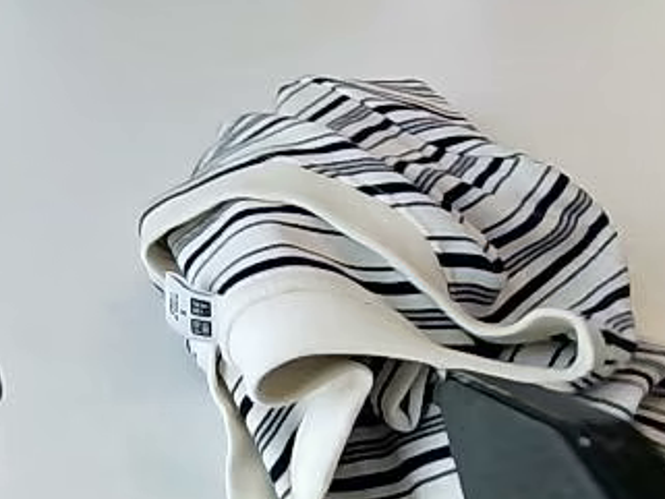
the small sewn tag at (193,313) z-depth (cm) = 17.0
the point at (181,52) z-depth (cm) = 34.4
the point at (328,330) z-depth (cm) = 14.7
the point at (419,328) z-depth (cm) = 16.7
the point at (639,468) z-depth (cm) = 6.5
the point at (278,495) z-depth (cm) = 15.1
